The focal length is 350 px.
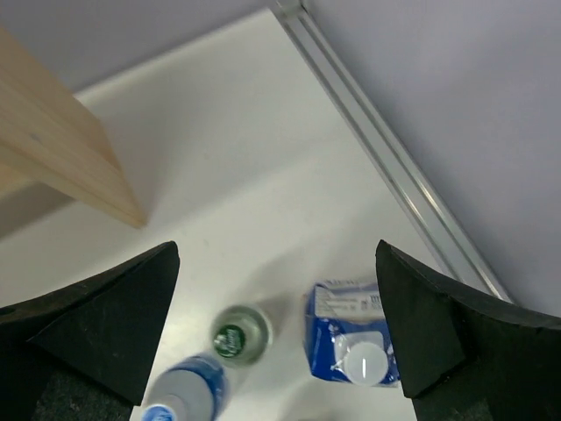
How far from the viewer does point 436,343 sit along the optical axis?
8.8 cm

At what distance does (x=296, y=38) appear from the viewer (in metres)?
0.59

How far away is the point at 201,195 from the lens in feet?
1.67

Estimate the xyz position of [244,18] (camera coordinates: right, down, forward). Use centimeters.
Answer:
(-7.4, -33.1, 59.6)

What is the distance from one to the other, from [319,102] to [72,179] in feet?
1.20

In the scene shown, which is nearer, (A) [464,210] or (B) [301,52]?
(A) [464,210]

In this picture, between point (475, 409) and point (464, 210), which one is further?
point (464, 210)

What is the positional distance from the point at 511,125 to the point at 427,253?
0.631 feet

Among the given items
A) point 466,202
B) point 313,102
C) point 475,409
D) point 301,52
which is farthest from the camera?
point 301,52

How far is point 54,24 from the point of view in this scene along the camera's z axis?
0.46 meters

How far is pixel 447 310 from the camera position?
0.08m

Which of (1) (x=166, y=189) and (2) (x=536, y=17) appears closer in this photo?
(2) (x=536, y=17)

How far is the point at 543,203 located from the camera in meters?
0.36

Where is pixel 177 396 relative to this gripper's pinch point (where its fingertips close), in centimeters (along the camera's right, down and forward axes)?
(-8.0, 12.6, 11.5)

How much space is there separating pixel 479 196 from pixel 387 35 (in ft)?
0.81

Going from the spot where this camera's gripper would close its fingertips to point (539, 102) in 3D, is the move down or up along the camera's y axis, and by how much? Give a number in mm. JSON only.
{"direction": "up", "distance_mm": 116}

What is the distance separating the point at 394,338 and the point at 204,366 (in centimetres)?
24.3

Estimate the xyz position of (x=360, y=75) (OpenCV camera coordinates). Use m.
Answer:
(0.122, -0.222, 0.572)

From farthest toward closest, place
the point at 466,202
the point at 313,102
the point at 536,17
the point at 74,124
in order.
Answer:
the point at 313,102 > the point at 466,202 > the point at 74,124 > the point at 536,17

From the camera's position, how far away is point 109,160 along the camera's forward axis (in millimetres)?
483

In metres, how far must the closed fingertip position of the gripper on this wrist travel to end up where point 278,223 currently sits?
0.34

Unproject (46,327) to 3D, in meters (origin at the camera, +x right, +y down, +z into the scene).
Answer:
(-0.050, 0.025, 0.071)

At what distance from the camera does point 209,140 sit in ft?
1.75

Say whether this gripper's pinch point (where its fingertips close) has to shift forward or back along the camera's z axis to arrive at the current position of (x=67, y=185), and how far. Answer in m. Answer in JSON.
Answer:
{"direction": "forward", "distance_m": 0.175}

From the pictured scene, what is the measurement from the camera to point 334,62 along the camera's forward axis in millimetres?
579

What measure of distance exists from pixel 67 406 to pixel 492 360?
0.09 meters

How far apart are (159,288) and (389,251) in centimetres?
8.8
